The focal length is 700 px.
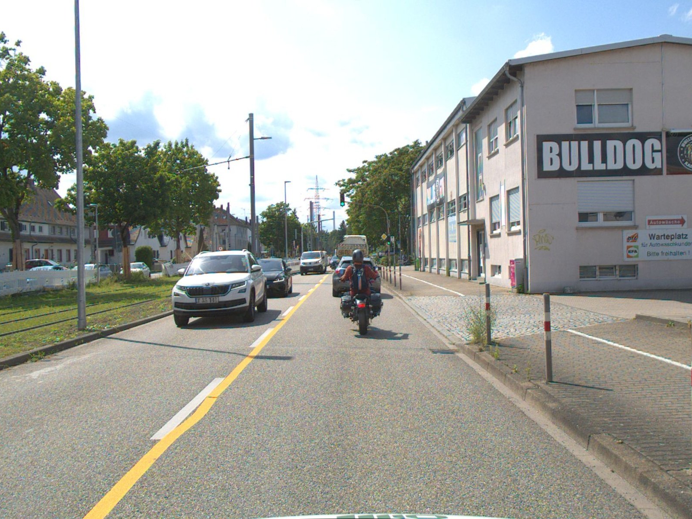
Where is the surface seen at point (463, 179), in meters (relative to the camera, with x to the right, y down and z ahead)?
(6.13, -3.97, 36.38)

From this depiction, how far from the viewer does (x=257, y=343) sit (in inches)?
485

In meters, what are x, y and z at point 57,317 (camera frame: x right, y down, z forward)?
(-8.37, 1.62, 20.41)

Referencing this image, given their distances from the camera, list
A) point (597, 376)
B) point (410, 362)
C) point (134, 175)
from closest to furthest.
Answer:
point (597, 376) < point (410, 362) < point (134, 175)

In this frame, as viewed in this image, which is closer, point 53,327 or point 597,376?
point 597,376

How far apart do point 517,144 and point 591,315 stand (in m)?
10.5

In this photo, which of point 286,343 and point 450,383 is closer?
point 450,383

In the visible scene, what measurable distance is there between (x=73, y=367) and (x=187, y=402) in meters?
4.14

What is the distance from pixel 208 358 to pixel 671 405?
6.65 metres

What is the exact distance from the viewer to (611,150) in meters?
23.5

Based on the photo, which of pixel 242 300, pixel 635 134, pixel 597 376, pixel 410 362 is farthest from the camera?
pixel 635 134

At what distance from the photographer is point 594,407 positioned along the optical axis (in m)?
6.55

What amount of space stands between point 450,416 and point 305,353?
4.65 m

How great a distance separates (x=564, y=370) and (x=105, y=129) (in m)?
29.7

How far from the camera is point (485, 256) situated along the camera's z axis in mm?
30943

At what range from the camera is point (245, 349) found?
11560mm

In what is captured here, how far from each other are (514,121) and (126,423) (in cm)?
2185

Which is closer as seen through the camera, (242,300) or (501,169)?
(242,300)

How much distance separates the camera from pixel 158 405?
7277 millimetres

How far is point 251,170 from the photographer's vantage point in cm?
4392

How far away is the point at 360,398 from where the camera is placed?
761cm

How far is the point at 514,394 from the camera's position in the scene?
26.3 ft

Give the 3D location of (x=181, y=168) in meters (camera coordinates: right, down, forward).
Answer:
(-14.94, -7.81, 63.42)
